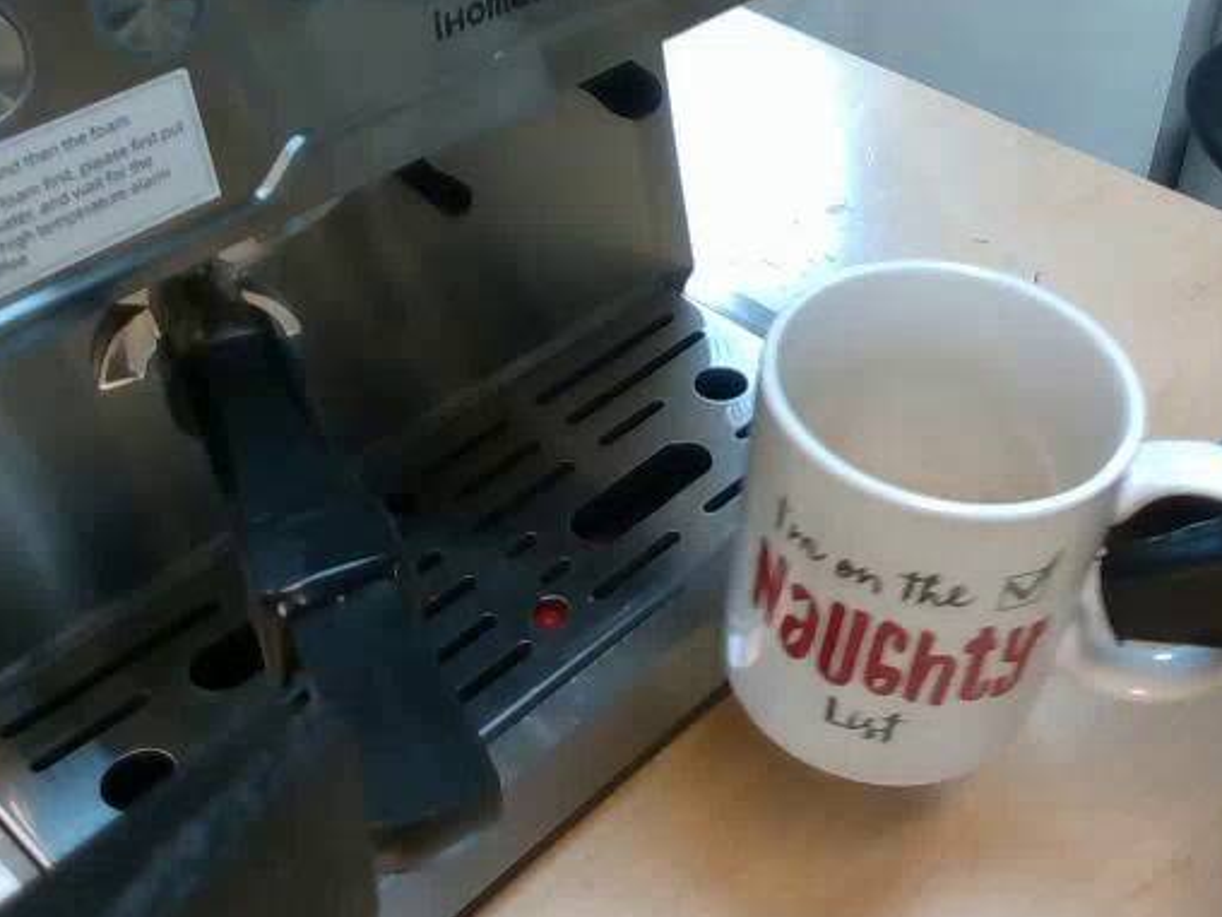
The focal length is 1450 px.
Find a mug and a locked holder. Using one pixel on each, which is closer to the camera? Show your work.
Mug: pixel (929, 521), depth: about 28.2 cm
Locked holder: pixel (304, 557), depth: about 24.1 cm
Depths: 24.1 < 28.2
Closer: locked holder
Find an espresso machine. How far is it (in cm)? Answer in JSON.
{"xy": [460, 75], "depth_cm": 28.2}
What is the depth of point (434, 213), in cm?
43.5
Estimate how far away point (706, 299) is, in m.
0.544
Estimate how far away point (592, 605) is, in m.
0.425
